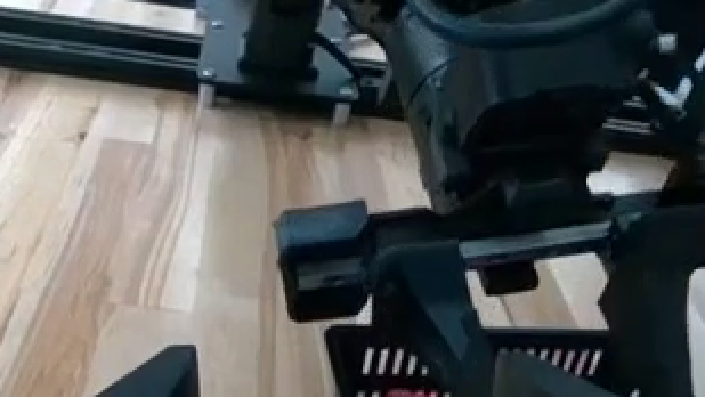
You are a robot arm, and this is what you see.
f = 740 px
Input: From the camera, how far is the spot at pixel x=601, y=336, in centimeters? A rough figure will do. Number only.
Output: 36
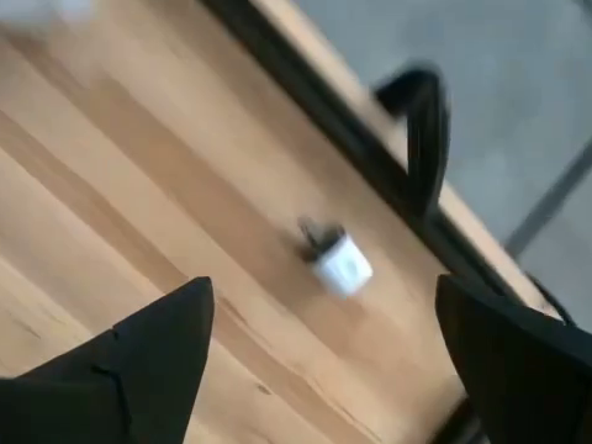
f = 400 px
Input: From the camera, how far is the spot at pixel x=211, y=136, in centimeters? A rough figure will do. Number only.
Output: 23
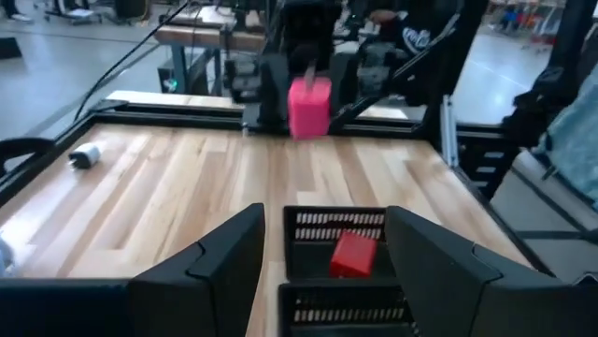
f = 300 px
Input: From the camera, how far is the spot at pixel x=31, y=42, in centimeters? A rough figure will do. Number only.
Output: 404
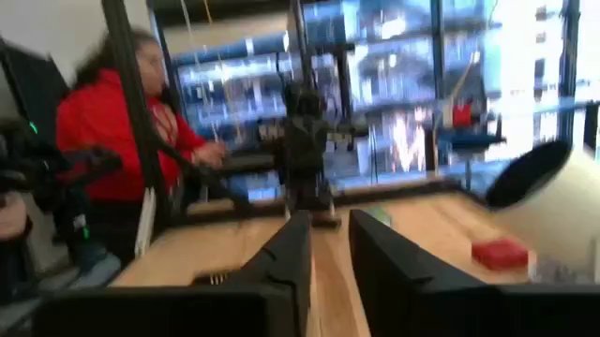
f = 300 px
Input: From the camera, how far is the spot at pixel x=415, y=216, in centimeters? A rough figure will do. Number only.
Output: 59
